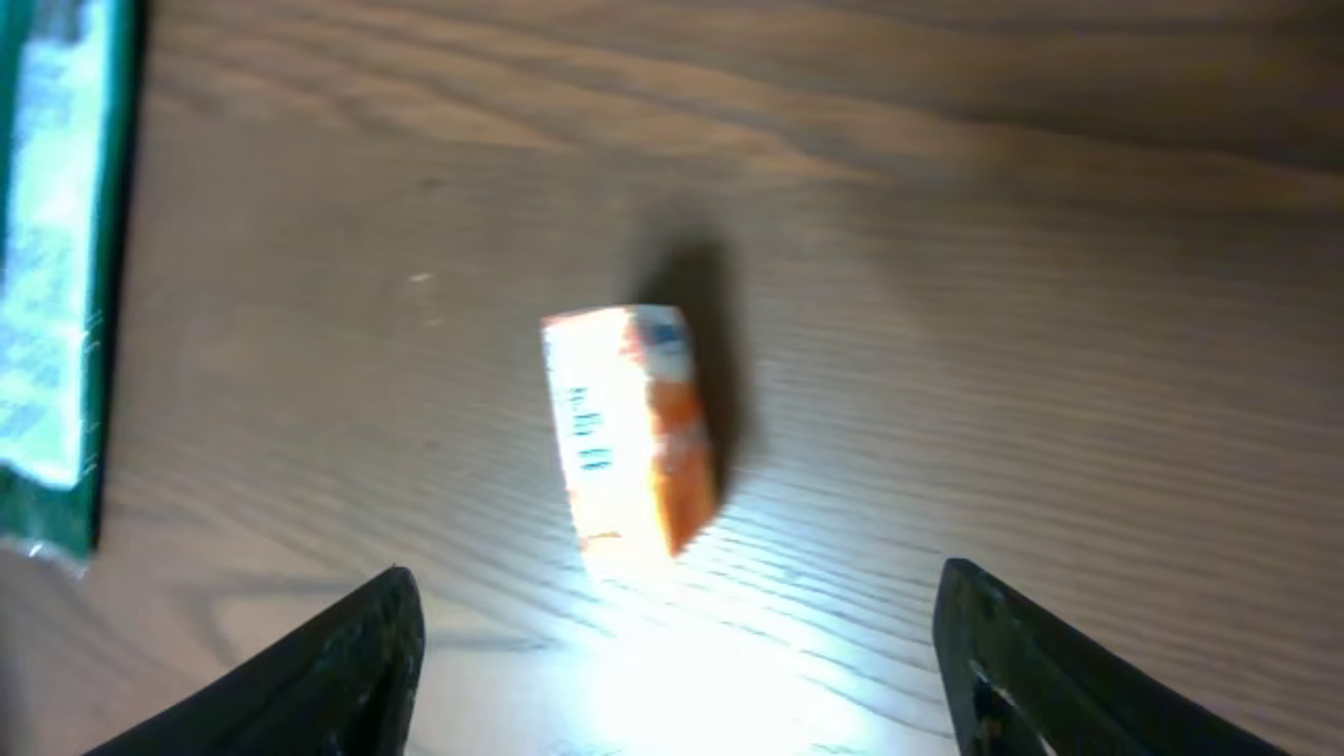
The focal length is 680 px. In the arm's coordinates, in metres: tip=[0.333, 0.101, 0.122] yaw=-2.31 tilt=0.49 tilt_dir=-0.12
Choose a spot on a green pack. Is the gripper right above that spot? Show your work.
Green pack: pixel (68, 38)
Going straight down, the gripper lands at: (790, 469)
Gap right in the picture: about -0.303 m
Gap up in the picture: about 0.170 m
Picture right, in the arm's axes = (cos(yaw), sin(yaw)) = (cos(-2.31), sin(-2.31)) = (-0.674, -0.739)
Picture up, in the arm's axes = (-sin(yaw), cos(yaw)) = (0.739, -0.674)
Move = gap right * picture right + gap up * picture up = -0.303 * (-0.674, -0.739) + 0.170 * (0.739, -0.674) = (0.330, 0.109) m
New position = tip + move = (0.333, 0.101) + (0.330, 0.109) = (0.663, 0.210) m
Length of the move = sqrt(0.330^2 + 0.109^2) = 0.348 m
Lined up (within 0.02 m)? 0.348 >= 0.02, so no
